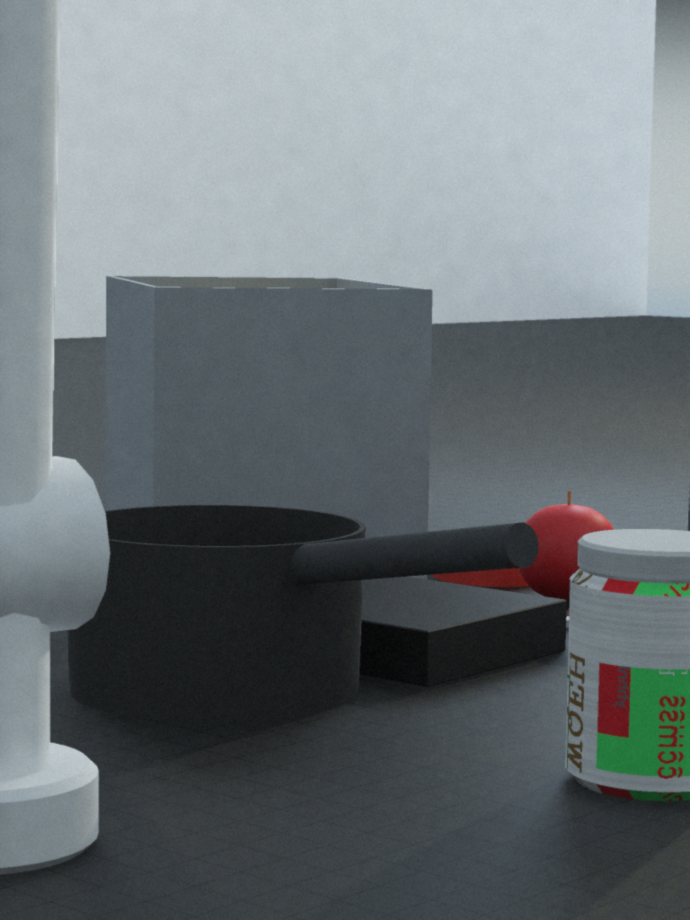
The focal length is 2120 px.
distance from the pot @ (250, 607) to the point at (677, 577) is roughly 255 mm
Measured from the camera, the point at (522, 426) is 2849 mm away.
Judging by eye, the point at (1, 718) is 876 mm from the camera.
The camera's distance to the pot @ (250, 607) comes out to 1129 mm.
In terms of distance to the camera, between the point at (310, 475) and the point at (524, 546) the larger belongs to the point at (310, 475).
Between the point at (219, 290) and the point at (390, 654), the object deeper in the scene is the point at (219, 290).
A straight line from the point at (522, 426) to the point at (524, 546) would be 1847 mm long.
